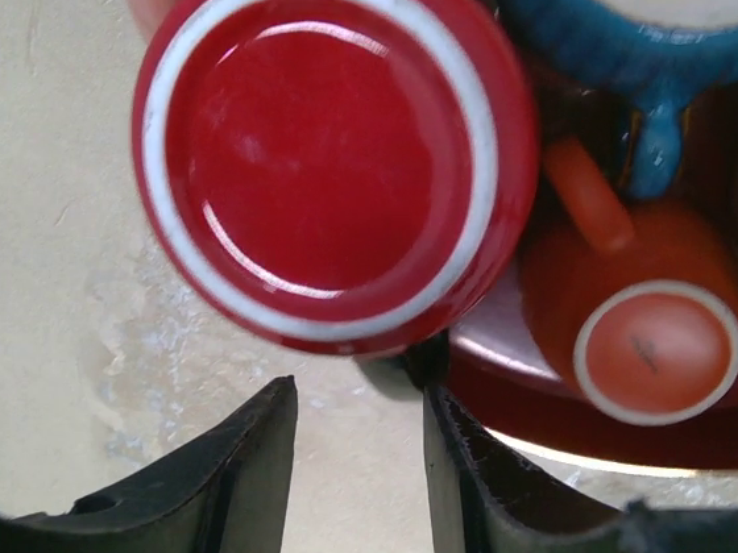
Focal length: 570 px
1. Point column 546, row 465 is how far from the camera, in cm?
21.3 cm.
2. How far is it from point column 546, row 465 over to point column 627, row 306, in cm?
10.7 cm.
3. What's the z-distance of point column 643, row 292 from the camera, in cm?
12.8 cm.
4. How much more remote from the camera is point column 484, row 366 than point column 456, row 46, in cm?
10.7 cm.
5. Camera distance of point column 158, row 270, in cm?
22.9 cm.
